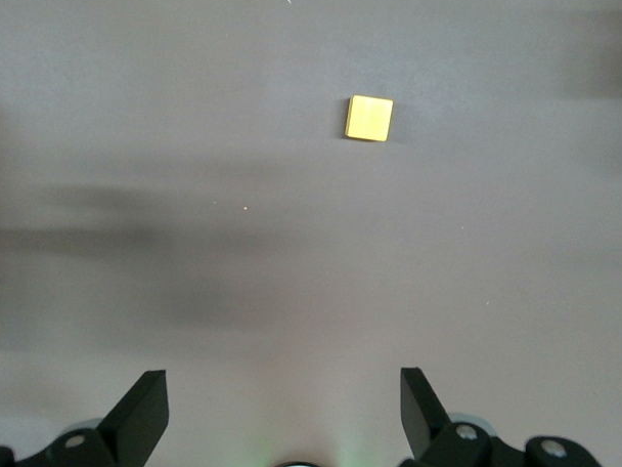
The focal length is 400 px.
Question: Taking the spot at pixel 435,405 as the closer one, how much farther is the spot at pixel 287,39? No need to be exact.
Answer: About 39 cm.

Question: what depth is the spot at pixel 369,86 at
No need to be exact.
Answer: About 52 cm.

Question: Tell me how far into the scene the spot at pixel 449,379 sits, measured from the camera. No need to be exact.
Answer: About 64 cm.

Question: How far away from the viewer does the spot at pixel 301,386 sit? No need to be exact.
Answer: About 65 cm.

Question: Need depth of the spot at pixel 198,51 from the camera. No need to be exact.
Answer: About 51 cm.

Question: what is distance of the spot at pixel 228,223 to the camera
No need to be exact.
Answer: About 57 cm.

